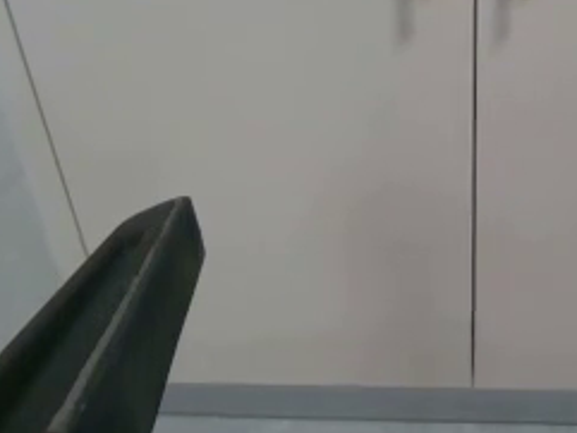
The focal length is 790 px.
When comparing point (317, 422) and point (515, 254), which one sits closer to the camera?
point (515, 254)

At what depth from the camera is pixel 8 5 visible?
2.399ft

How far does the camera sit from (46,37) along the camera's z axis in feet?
2.432

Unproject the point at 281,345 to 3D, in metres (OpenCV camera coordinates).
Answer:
(-0.004, 0.147, 0.891)

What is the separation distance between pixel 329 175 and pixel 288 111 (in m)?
0.074

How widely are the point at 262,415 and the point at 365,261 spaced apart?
1.051 ft

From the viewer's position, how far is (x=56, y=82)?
2.510ft

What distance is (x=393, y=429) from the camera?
3.193 ft

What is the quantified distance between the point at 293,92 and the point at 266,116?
0.036 metres

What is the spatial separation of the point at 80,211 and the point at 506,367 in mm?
485

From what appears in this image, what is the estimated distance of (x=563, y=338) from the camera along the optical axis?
806mm

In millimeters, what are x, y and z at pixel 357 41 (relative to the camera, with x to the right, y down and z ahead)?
(62, -150, 674)

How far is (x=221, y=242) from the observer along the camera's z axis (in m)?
0.823

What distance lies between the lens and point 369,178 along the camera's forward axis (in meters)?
0.745

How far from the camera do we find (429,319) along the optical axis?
0.828 meters

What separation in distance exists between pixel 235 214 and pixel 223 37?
0.183 m

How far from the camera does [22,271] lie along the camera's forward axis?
2.662ft

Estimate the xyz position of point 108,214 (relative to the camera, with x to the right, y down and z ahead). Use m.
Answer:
(-0.176, -0.001, 0.834)

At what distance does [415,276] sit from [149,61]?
1.081ft
